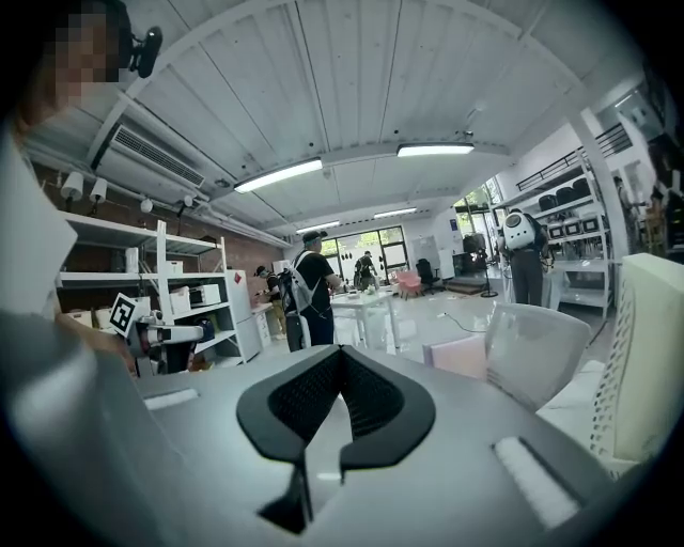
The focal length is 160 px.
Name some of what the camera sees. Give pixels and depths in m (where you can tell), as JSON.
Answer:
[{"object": "folder", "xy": [459, 359], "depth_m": 0.558}, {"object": "file holder", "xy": [653, 352]}]

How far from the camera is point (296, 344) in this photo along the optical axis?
144.3 centimetres

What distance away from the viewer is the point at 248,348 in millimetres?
2280

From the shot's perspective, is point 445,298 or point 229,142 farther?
point 445,298

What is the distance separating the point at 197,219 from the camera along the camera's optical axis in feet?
7.56

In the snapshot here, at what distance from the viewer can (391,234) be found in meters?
4.75

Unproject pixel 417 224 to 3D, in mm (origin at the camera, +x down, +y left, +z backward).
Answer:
(-1347, -2365, -4735)

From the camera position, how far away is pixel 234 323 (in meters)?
2.06

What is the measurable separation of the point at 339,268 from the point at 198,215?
3754 mm

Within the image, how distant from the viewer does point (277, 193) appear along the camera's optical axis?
2.91 meters

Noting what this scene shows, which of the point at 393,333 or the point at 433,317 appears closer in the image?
the point at 393,333

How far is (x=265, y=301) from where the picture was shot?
3.84 meters

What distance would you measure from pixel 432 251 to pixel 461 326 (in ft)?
10.64

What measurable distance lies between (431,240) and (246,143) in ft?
17.43

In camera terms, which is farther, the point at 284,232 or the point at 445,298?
the point at 284,232

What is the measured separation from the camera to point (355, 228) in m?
4.83

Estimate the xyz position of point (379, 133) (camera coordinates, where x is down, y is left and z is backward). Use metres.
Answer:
(-1.824, -0.512, -1.787)

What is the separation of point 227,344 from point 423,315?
3.62 m
